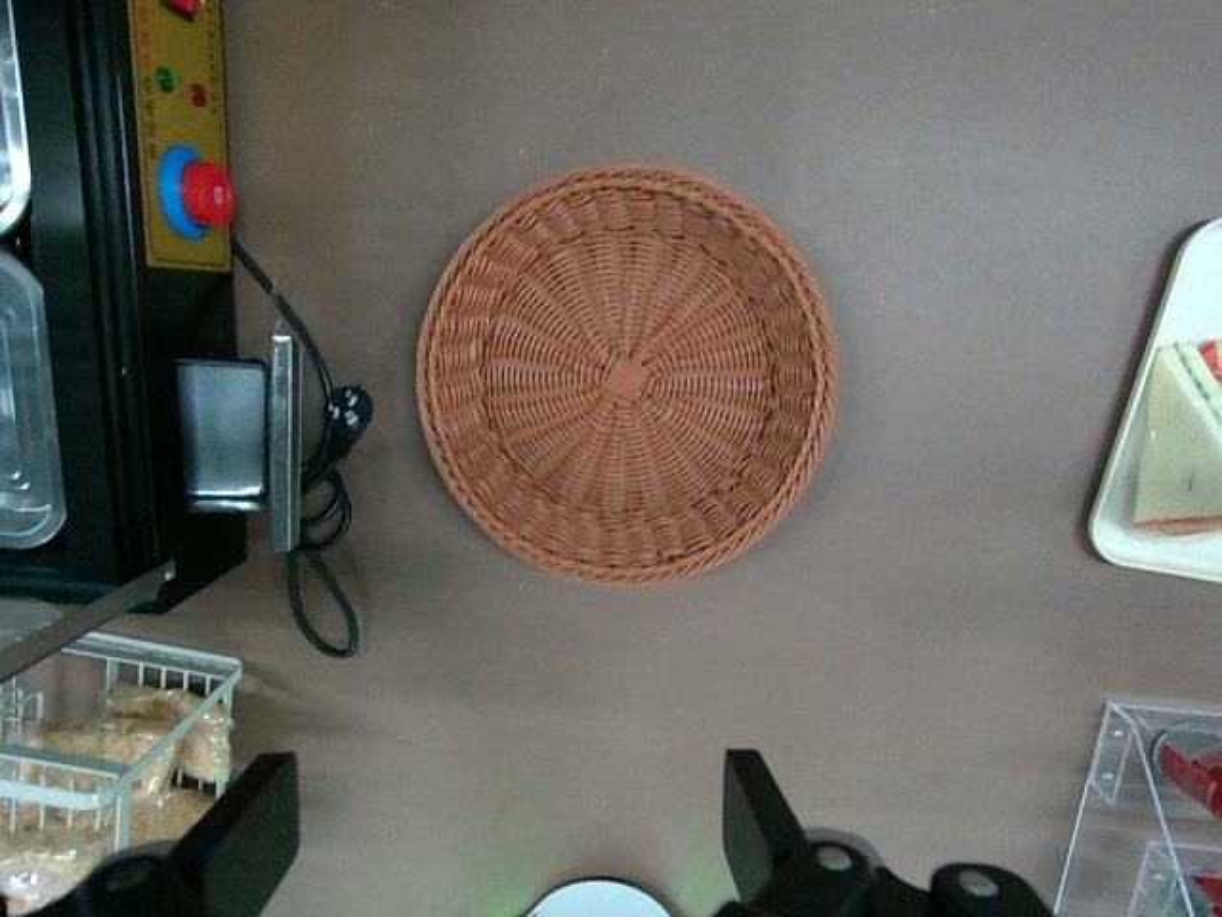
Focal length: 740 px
If the image were mirrored left to right before planning, on which side, left or right, would the white triangular sandwich appear?

Left

Suppose the lens faces north horizontally: is the white triangular sandwich more to the east or west of the image centre?

East

